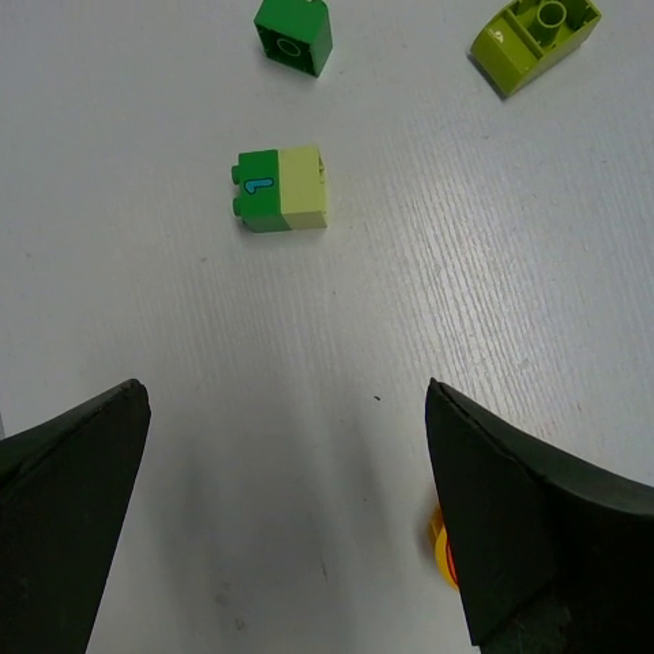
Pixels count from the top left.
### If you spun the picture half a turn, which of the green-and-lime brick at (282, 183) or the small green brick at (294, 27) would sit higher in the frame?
the green-and-lime brick

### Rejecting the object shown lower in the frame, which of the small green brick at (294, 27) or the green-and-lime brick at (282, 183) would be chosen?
the small green brick

